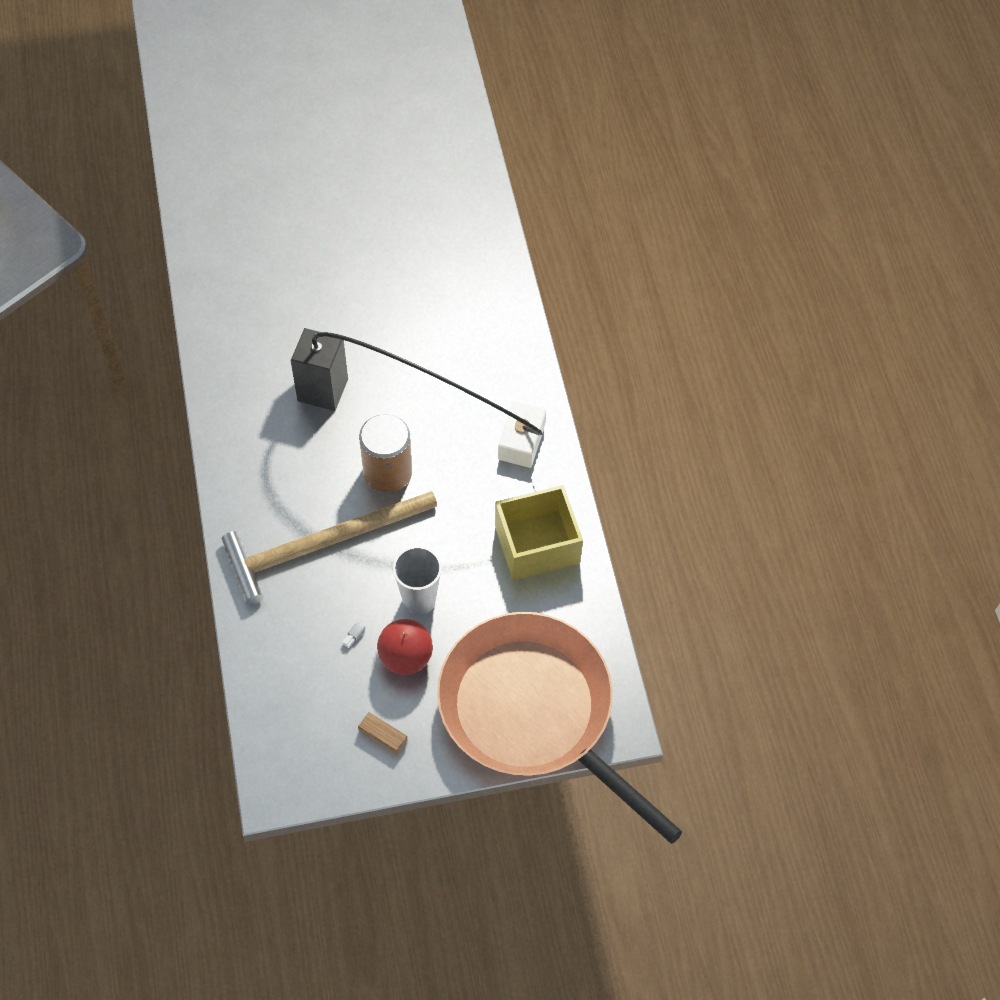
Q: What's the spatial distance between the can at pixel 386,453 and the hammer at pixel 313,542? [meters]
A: 0.17 m.
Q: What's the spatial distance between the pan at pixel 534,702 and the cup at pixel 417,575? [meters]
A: 0.25 m.
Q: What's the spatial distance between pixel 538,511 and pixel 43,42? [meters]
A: 2.17 m.
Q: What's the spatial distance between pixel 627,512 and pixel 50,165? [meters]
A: 1.55 m.
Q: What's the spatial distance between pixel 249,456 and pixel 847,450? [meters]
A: 1.42 m.
